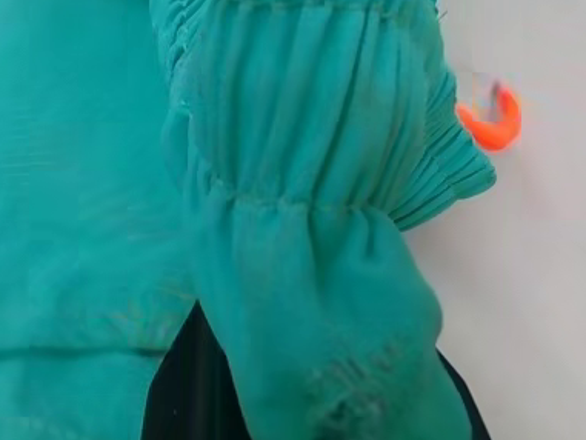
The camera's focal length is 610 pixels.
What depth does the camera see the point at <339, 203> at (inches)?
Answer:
2.5 in
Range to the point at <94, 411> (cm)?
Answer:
9.2 cm
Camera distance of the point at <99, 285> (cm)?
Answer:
9.7 cm
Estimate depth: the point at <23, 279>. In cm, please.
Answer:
9.9 cm
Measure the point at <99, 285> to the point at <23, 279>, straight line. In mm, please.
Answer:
14 mm
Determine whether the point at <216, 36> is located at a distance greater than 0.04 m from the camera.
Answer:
yep
